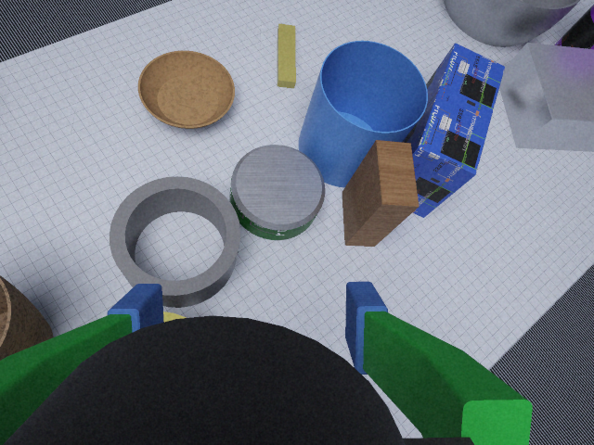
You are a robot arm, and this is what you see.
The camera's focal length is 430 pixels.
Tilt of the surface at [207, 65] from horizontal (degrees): 56
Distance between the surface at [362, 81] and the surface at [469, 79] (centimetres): 10
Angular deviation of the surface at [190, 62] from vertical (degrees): 37
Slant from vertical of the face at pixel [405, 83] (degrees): 0
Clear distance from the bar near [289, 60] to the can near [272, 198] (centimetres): 9
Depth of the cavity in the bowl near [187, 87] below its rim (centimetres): 2
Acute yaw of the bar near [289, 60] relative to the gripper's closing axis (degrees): 90
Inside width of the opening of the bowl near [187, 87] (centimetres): 9
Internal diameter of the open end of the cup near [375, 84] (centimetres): 9
